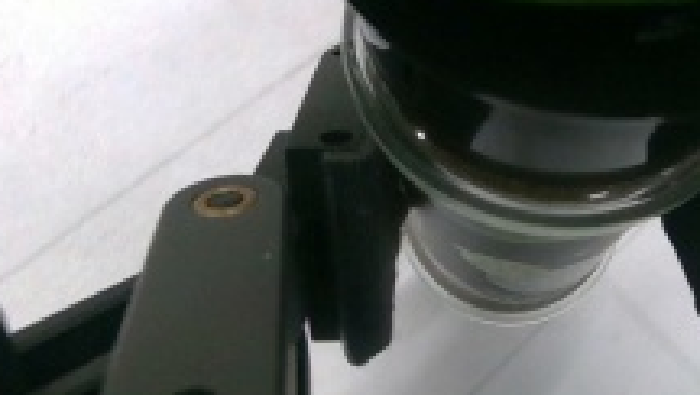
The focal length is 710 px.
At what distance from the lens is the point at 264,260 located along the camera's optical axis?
7.2 centimetres

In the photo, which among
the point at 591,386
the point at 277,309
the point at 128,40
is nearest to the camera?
the point at 277,309

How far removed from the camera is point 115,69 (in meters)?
0.198

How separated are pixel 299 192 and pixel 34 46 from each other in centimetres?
14.5

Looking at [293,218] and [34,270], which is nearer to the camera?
[293,218]

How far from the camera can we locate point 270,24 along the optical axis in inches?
7.80

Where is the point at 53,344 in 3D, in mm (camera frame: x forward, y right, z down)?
(78, -29, 15)

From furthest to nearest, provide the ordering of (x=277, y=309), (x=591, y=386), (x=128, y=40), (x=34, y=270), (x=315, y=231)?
(x=128, y=40), (x=34, y=270), (x=591, y=386), (x=315, y=231), (x=277, y=309)

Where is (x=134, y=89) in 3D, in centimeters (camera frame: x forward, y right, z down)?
(19.5, -5.5, -2.9)

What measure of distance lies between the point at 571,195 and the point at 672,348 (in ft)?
0.347

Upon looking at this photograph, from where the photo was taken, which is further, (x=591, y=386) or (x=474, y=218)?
(x=591, y=386)

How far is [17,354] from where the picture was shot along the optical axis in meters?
0.073

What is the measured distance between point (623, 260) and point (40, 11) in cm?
16.9

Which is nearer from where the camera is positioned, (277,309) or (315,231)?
(277,309)

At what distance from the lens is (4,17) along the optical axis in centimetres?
20.7

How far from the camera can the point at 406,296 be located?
16.8 centimetres

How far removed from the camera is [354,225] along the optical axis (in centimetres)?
8.5

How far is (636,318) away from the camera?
160 millimetres

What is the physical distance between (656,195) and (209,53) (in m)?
0.149

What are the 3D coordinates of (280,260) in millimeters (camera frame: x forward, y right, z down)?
(72, -6, 6)

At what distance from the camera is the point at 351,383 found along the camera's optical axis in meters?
0.163

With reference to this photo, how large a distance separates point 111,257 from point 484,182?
0.416 feet

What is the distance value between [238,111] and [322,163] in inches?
4.36
